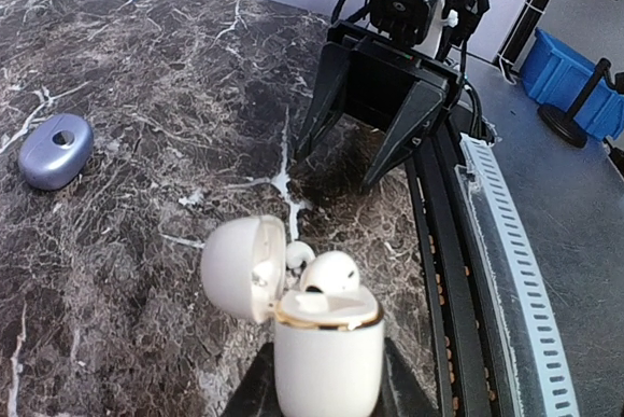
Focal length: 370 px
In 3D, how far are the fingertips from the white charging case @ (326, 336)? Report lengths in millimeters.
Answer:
roughly 41 millimeters
